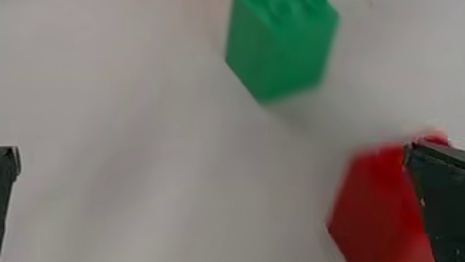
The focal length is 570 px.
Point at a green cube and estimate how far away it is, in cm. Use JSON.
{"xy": [284, 25], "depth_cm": 22.0}
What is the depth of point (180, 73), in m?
0.254
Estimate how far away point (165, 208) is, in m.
0.200
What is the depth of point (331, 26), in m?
0.227
